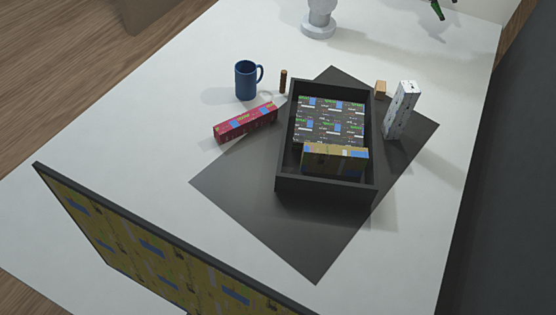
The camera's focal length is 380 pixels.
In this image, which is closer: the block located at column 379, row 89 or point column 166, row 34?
block located at column 379, row 89
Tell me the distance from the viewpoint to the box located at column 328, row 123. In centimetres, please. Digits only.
106.3
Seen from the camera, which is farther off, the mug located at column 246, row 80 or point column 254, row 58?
point column 254, row 58
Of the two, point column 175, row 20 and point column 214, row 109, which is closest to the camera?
point column 214, row 109
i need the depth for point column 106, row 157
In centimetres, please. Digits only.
103.7
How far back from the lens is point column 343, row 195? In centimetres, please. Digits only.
97.7
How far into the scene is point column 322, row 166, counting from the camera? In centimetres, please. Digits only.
101.9
